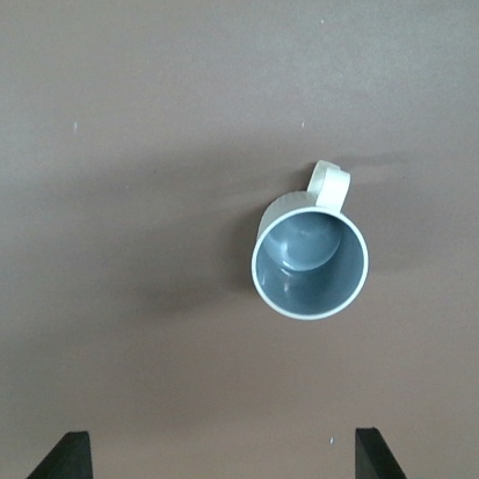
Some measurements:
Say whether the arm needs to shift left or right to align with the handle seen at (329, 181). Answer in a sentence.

The handle seen at (329, 181) is positioned to the gripper's right.

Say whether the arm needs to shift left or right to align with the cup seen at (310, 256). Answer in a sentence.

The cup seen at (310, 256) is positioned to the gripper's right.

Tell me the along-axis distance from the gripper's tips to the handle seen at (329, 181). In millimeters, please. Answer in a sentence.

The forward distance from the fingertips along the tool axis to the handle seen at (329, 181) is 187 mm.

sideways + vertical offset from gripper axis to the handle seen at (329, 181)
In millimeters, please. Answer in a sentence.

Aligning the claw with the handle seen at (329, 181) in the gripper frame takes 69 mm to the right and 108 mm up.

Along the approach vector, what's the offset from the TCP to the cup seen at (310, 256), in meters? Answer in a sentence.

Depth-wise, along the approach, the cup seen at (310, 256) lies in front of the fingers by 0.262 m.

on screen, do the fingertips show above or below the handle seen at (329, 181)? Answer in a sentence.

The fingertips appear below the handle seen at (329, 181) in the picture.

